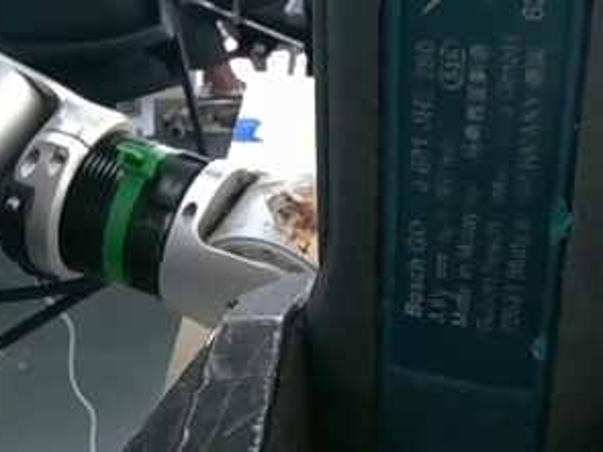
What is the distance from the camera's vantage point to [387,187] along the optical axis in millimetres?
65

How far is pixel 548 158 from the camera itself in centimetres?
5.9

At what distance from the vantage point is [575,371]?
0.215 ft

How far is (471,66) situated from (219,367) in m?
0.034

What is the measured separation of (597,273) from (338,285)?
0.89 inches

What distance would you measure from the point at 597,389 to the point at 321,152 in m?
0.031

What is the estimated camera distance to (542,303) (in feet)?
0.208

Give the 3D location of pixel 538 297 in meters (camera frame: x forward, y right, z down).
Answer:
(0.063, 0.019, 0.006)

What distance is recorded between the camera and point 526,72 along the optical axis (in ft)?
0.191

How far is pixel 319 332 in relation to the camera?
0.251 ft

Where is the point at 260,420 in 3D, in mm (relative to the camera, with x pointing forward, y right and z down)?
(65, -3, 15)

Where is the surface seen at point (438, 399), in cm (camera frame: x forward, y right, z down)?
(7.0, 1.2, 1.5)

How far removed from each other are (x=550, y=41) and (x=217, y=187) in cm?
23.3

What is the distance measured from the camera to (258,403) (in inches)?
2.64

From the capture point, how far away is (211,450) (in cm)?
6.4

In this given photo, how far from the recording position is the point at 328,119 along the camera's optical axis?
0.068 metres
